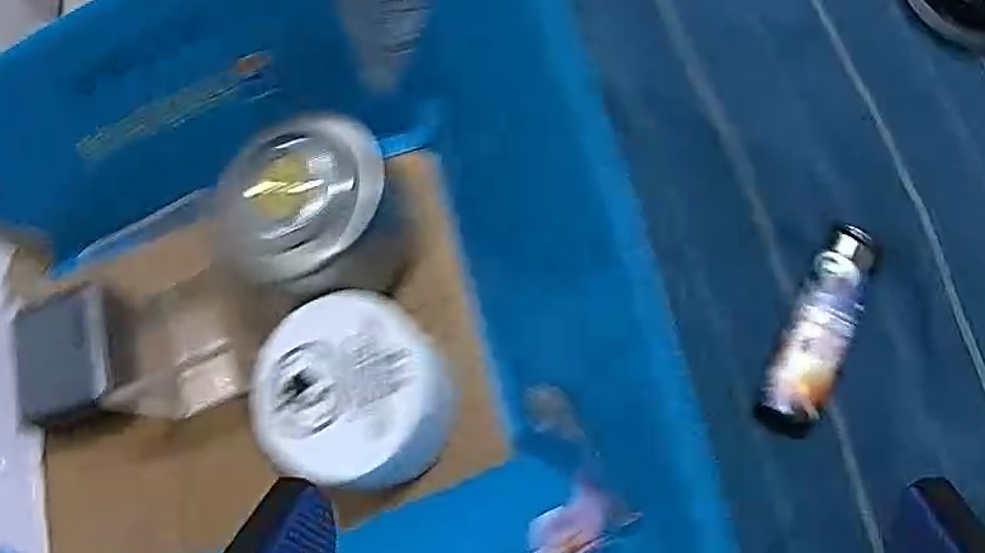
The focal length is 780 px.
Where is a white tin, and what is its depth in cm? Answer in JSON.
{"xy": [352, 387], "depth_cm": 25.5}
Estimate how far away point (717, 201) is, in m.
0.31
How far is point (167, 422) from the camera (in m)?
0.30
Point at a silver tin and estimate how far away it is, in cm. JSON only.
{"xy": [304, 210], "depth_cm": 25.9}
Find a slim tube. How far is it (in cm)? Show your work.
Position in the image: (818, 329)
Edge pixels: (780, 433), (857, 227)
Span in the image = sqrt((857 - 780)^2 + (433 - 227)^2) = 220 px
True span ≈ 8.6 cm
Distance = focal length * true span / span in the image = 780 * 8.6 / 220 = 30.5 cm
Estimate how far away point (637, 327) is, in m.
0.19
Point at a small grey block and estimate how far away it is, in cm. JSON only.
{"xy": [61, 357], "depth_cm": 27.8}
